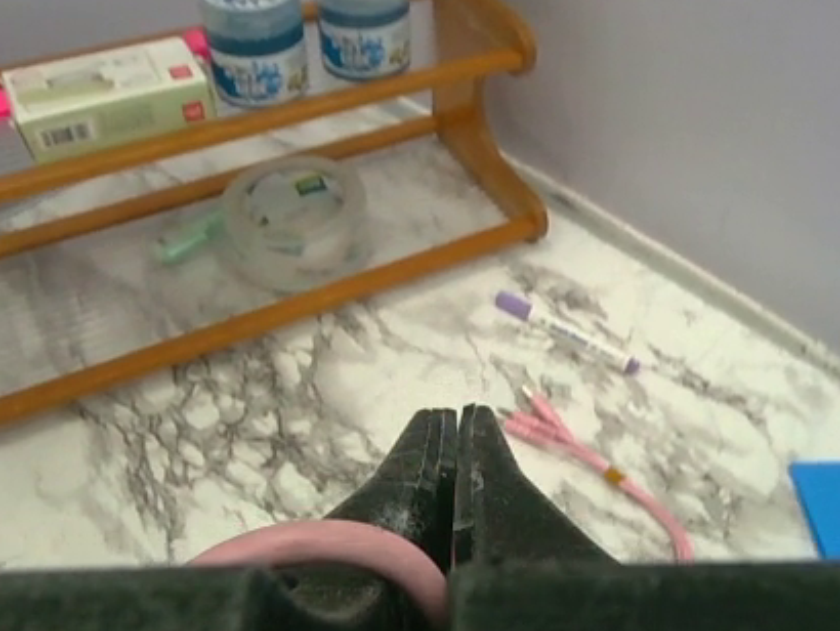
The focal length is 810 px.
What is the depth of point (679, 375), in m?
0.602
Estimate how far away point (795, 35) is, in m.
0.510
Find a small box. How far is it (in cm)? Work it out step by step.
Pixel: (87, 103)
Edges: (13, 119), (205, 75)
Apparent size = sqrt((205 - 13)**2 + (119 - 75)**2) = 197 px
True size ~ 11.2 cm
Distance from the camera = focal length * true size / apparent size = 810 * 11.2 / 197 = 46.1 cm
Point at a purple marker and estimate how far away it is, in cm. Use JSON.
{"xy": [515, 304], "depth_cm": 63.8}
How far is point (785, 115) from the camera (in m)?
0.548
